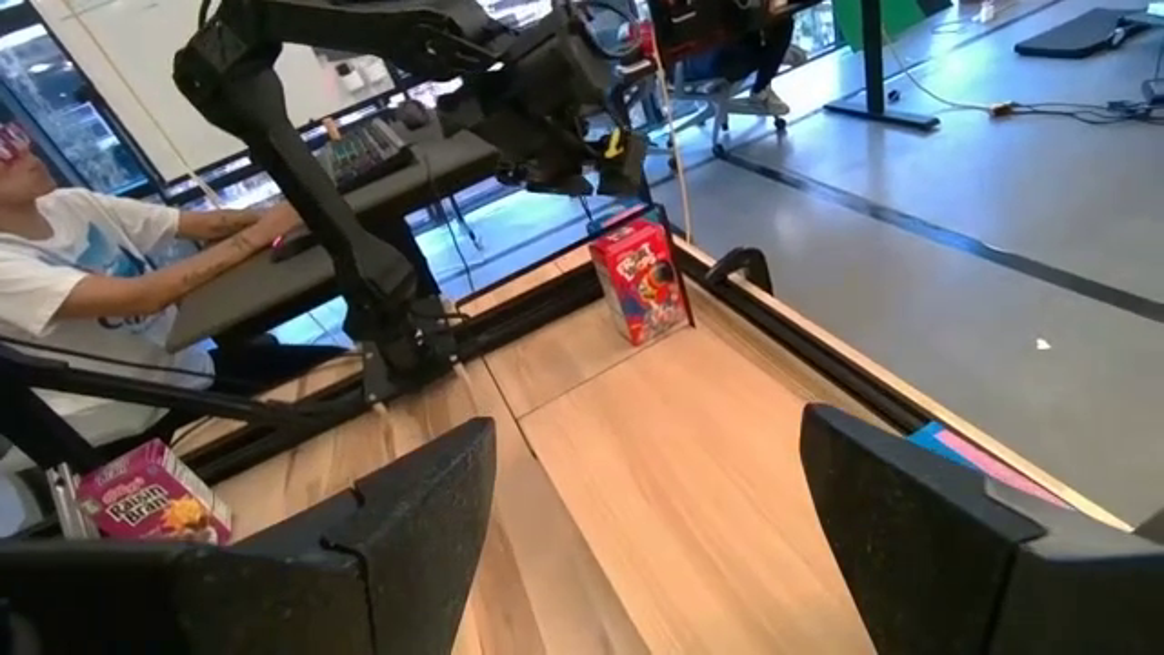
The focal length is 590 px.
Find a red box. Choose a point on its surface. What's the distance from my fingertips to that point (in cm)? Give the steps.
Where the fingertips would meet: at (651, 431), depth ≈ 10.9 cm
Red box: at (628, 253), depth ≈ 63.7 cm
Ahead = object depth - fingertip depth = 63.7 - 10.9 = 52.8 cm
Right of the fingertips ≈ 2.6 cm
Down from the fingertips ≈ -10.0 cm
Total distance = √(ahead² + right² + down²) = √(52.8² + 2.6² + (-10.0)²) = 53.8 cm
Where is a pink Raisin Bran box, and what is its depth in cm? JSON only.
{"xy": [142, 497], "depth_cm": 56.5}
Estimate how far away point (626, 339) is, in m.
0.695
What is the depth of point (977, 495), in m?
0.070
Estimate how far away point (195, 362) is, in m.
1.009
